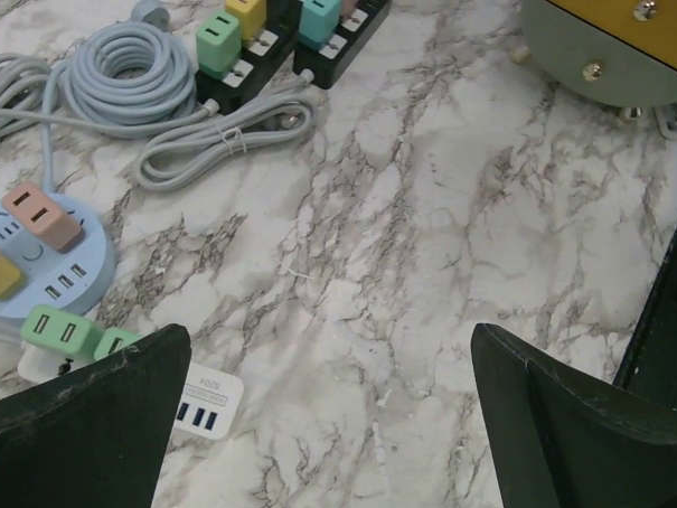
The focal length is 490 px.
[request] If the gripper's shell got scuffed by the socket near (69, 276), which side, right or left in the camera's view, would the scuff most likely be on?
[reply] left
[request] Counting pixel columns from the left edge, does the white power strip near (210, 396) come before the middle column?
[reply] yes
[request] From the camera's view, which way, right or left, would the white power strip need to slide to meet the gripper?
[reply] right
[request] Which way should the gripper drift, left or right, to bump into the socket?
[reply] left
